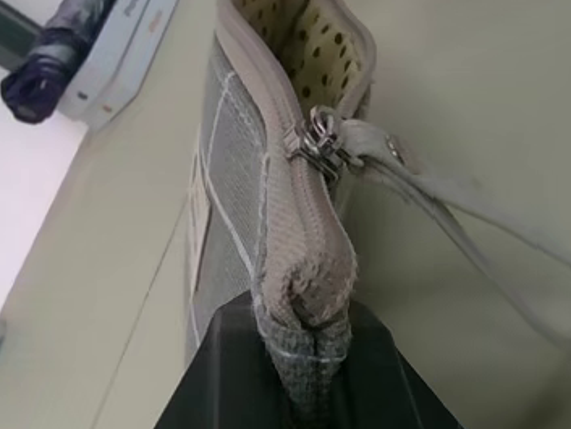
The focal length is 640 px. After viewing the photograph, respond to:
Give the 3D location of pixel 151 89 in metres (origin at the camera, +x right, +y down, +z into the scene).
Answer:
(-0.114, -0.105, 0.541)

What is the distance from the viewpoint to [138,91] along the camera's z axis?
1.880ft

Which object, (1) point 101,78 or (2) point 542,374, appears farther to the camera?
(1) point 101,78

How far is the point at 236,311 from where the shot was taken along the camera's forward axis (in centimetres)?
7.8

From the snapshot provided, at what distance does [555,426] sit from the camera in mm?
110

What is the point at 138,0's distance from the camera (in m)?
0.600

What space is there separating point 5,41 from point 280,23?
0.847 metres

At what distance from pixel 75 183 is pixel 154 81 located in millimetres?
137

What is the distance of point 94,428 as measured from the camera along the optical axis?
0.295 meters

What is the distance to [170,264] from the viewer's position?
318mm

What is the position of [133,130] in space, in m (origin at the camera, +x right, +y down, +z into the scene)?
(-0.125, -0.069, 0.522)

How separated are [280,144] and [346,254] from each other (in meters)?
0.024

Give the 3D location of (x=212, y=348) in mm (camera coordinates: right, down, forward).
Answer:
(-8, 15, 71)

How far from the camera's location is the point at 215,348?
7.1cm

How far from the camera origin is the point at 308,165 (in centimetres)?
8.6

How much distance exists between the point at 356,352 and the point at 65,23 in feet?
1.922

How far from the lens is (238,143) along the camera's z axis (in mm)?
121

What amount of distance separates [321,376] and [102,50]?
54.5 centimetres
